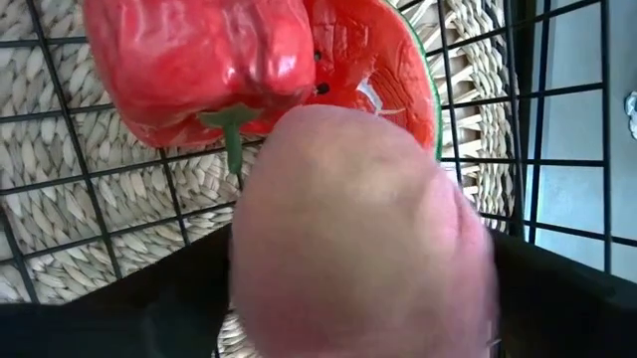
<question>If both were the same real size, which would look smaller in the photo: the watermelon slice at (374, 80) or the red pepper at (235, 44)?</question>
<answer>the watermelon slice</answer>
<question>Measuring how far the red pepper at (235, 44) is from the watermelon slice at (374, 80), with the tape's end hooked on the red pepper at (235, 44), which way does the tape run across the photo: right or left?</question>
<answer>right</answer>
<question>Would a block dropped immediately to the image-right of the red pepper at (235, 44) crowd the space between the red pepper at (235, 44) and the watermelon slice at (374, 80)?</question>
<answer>yes</answer>
